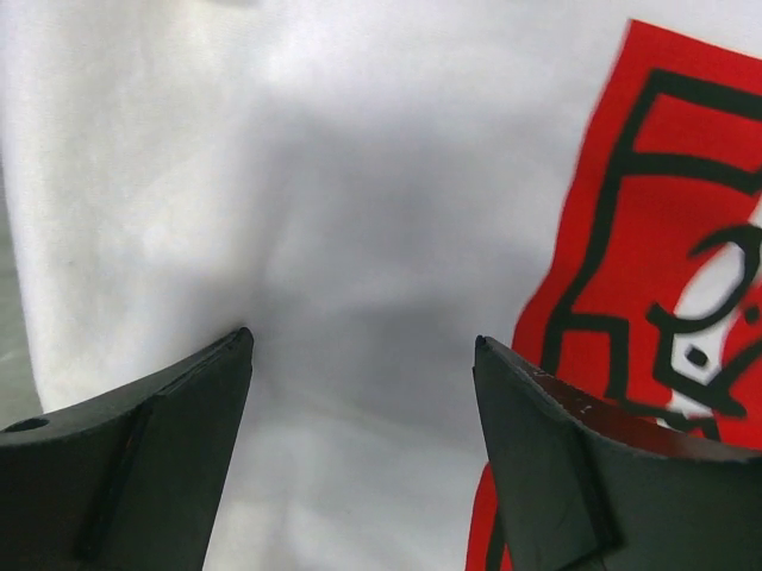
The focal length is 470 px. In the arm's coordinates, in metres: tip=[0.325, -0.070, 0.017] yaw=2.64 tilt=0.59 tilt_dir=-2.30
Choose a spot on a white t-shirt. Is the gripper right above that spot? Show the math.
White t-shirt: pixel (337, 177)
Spot straight below the gripper: (358, 334)
Gap right in the picture ≈ -0.006 m
Gap up in the picture ≈ 0.051 m
Picture right, in the arm's axes = (cos(yaw), sin(yaw)) = (cos(2.64), sin(2.64)) = (-0.877, 0.481)
Picture up, in the arm's axes = (-sin(yaw), cos(yaw)) = (-0.481, -0.877)
Move = gap right × picture right + gap up × picture up = -0.006 × (-0.877, 0.481) + 0.051 × (-0.481, -0.877) = (-0.019, -0.048) m
Goal = tip + move = (0.325, -0.070) + (-0.019, -0.048) = (0.306, -0.118) m
Length of the move = √((-0.019)² + (-0.048)²) = 0.052 m
Lined up (within 0.02 m)? 0.052 ≥ 0.02, so no
